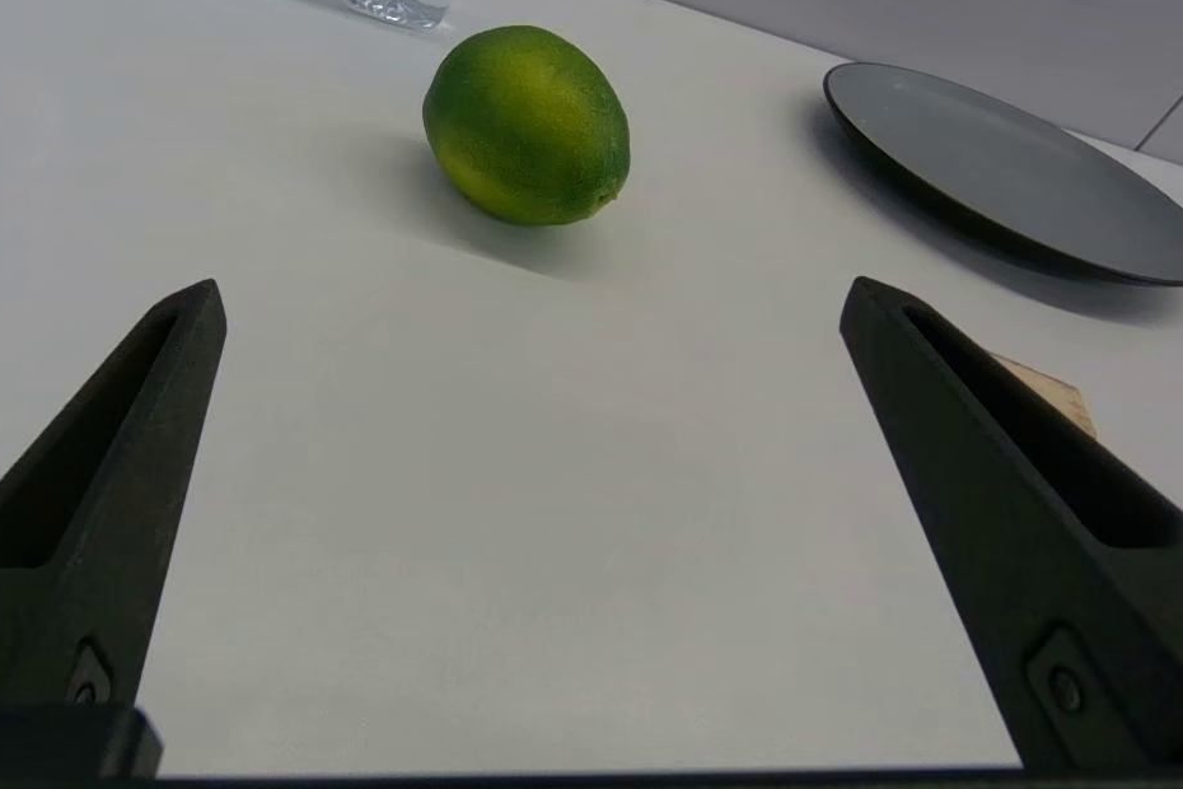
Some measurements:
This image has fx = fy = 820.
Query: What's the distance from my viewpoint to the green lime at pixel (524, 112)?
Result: 0.281 m from the camera.
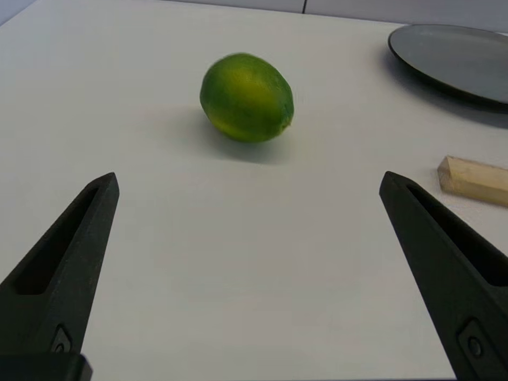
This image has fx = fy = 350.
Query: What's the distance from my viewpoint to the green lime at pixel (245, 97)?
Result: 0.263 m from the camera.
